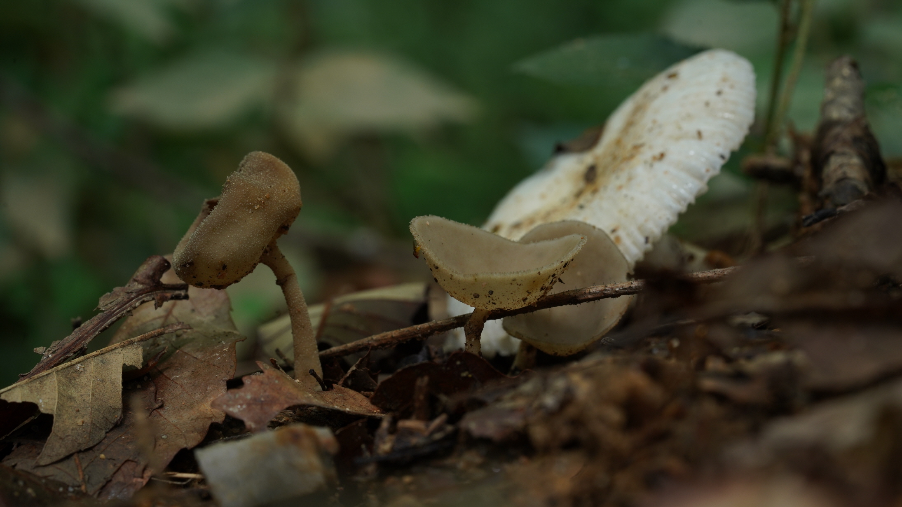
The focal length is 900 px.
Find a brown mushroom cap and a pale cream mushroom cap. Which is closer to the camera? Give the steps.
Brown mushroom cap: pixel (492, 263), depth ~ 15.8 cm
Pale cream mushroom cap: pixel (644, 158), depth ~ 19.0 cm
Depths: 15.8 < 19.0
Answer: brown mushroom cap
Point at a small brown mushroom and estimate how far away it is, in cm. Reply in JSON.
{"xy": [251, 242], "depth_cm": 14.5}
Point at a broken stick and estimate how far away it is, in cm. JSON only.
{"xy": [500, 314], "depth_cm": 15.5}
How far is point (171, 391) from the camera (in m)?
0.155
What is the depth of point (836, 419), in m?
0.102
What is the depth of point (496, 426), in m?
0.125
